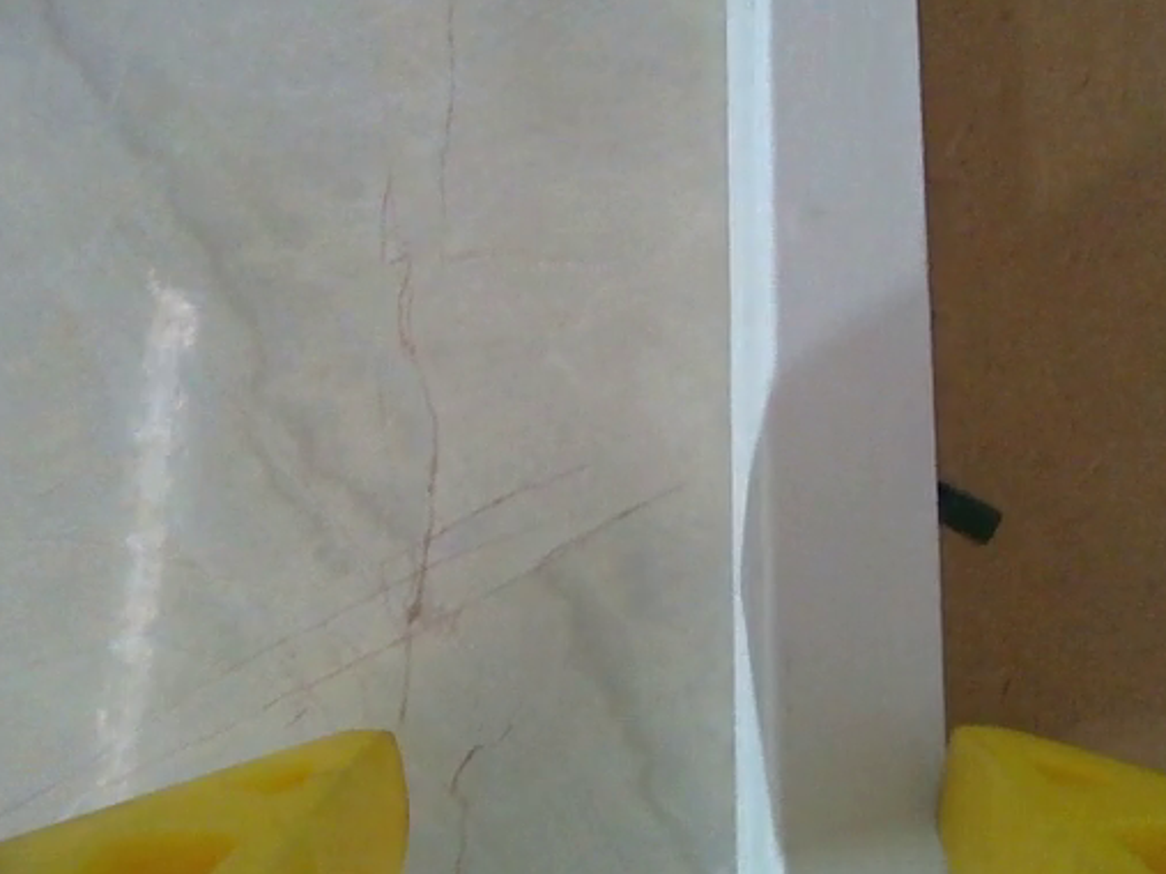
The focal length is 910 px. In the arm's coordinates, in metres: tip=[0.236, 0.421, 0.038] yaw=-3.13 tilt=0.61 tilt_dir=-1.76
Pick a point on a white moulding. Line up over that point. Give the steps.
White moulding: at (838, 642)
Spot straight below the gripper: (645, 740)
Error right in the picture ≈ 0.017 m
Error up in the picture ≈ 0.014 m
Picture right, in the arm's axes = (cos(yaw), sin(yaw)) = (cos(-3.13), sin(-3.13)) = (-1.000, -0.012)
Picture up, in the arm's axes = (-sin(yaw), cos(yaw)) = (0.012, -1.000)
Move = error right * picture right + error up * picture up = 0.017 * (-1.000, -0.012) + 0.014 * (0.012, -1.000) = (-0.017, -0.014) m
New position = tip + move = (0.236, 0.421) + (-0.017, -0.014) = (0.219, 0.407) m
Distance to move = sqrt((-0.017)^2 + (-0.014)^2) = 0.022 m
Already lined up (within 0.02 m)? 0.022 >= 0.02, so no
